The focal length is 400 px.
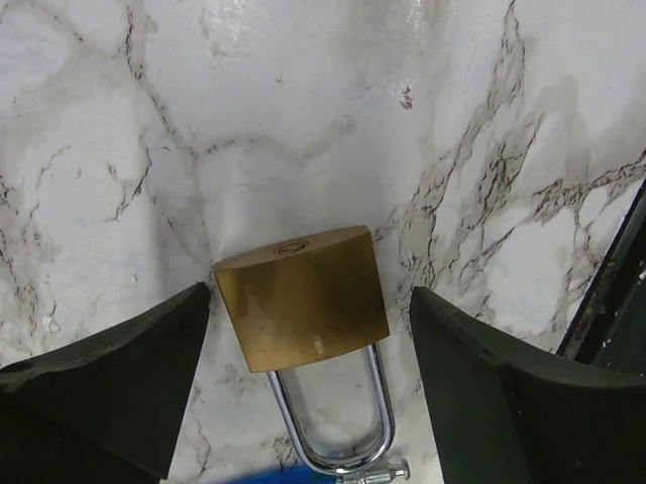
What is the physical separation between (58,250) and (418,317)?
0.13 m

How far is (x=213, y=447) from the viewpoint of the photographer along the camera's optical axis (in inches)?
7.01

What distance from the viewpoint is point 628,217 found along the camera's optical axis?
0.544 ft

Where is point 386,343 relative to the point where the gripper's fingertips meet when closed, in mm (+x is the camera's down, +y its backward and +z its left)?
(23, -22, -32)

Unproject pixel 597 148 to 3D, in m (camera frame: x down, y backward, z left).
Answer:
(-0.039, -0.153, -0.106)

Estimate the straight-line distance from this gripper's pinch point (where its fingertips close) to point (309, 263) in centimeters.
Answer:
1.9

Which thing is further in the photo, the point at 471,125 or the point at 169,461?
the point at 471,125

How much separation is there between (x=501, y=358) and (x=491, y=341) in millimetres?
11

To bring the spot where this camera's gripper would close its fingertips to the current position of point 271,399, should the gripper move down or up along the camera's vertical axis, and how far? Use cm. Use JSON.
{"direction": "down", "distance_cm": 4.9}

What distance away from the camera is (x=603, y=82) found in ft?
0.48

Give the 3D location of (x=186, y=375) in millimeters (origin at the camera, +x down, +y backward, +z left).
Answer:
(41, -126, 45)

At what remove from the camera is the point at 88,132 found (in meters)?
0.13

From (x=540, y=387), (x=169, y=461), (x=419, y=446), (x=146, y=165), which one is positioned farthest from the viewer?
(x=419, y=446)

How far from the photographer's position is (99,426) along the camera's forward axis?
0.08m

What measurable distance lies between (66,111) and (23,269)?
0.196 ft

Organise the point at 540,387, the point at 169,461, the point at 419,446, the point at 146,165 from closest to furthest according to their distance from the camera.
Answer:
the point at 540,387 → the point at 169,461 → the point at 146,165 → the point at 419,446

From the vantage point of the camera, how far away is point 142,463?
0.317 feet

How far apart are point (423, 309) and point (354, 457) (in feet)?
0.34

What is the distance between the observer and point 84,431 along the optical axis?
0.07 meters

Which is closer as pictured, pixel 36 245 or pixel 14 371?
pixel 14 371

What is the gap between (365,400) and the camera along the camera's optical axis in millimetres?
180

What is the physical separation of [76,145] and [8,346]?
0.08 metres

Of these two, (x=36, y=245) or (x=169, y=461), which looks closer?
(x=169, y=461)

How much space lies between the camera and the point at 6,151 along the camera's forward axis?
128 millimetres

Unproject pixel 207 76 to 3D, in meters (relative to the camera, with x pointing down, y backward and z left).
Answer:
(-0.056, -0.128, 0.039)

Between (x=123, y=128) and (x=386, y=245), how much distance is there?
102 mm

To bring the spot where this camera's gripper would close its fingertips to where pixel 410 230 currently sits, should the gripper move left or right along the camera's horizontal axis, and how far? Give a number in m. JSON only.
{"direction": "right", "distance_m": 0.039}
